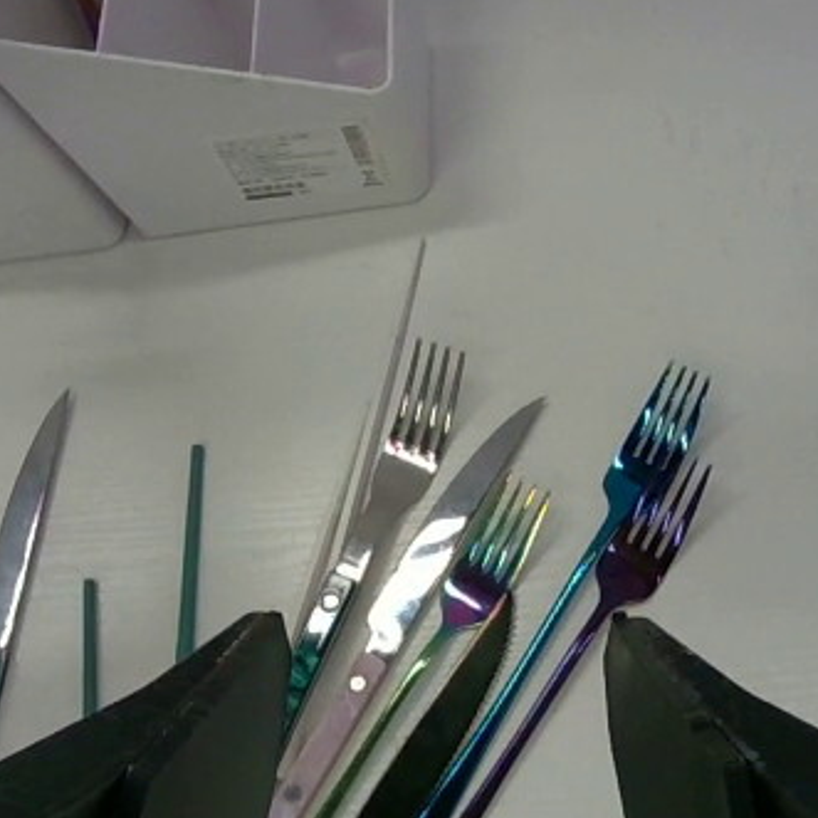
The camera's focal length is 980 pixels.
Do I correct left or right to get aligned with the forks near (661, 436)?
My answer: right.

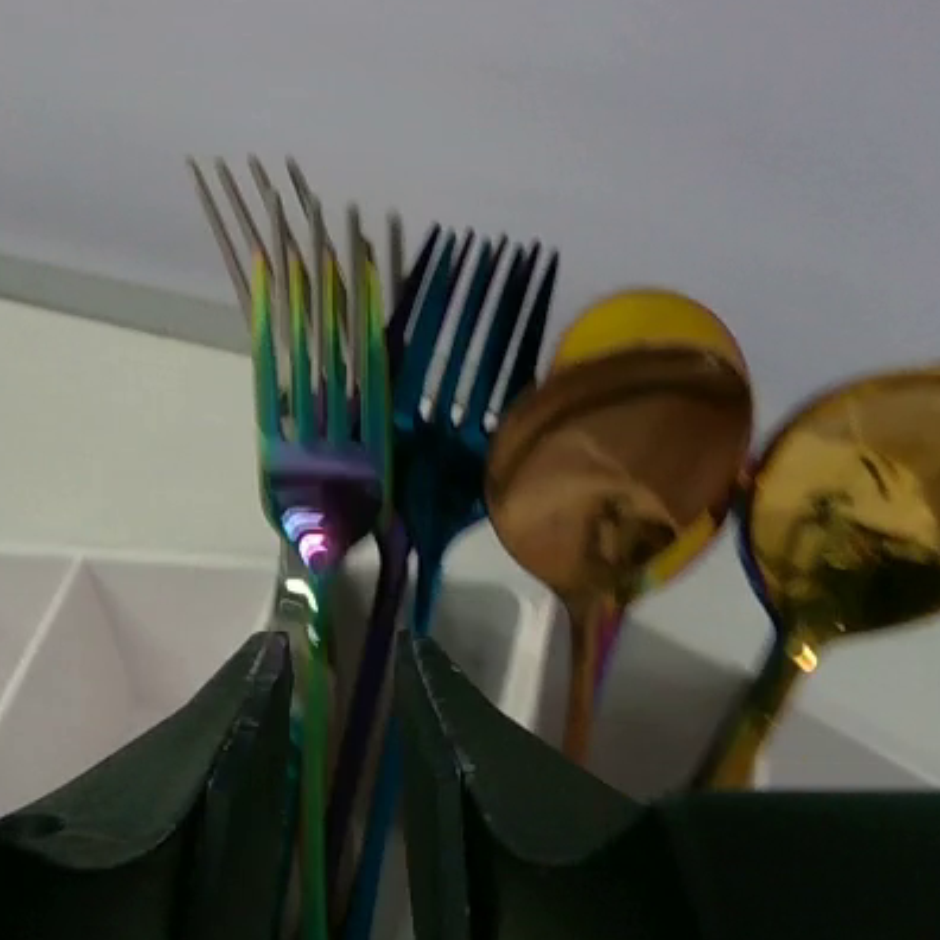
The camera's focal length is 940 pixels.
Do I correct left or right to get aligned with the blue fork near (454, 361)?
My answer: right.

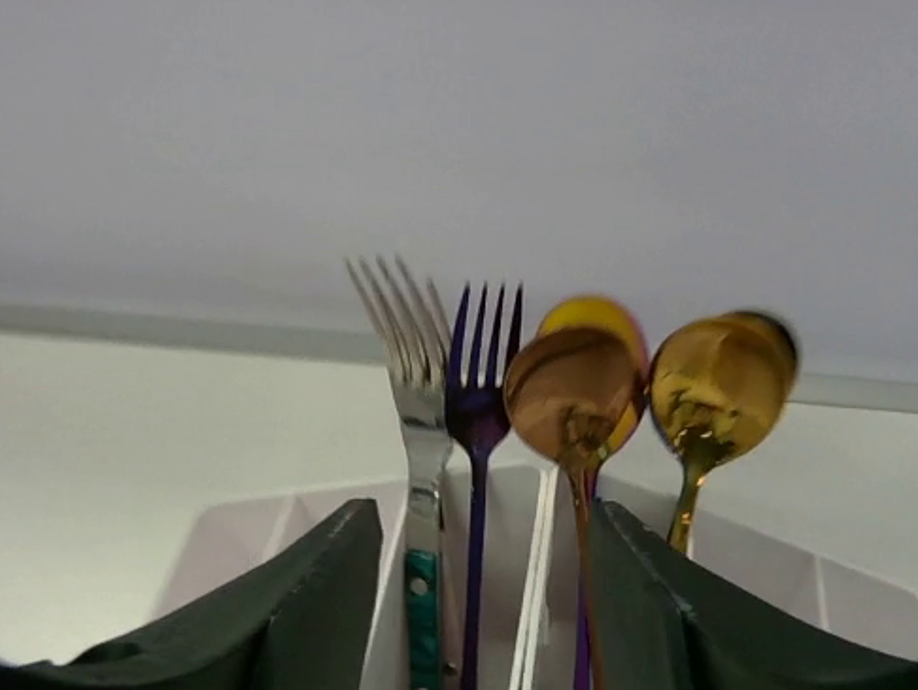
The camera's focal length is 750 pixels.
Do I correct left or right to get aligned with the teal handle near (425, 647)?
My answer: left.

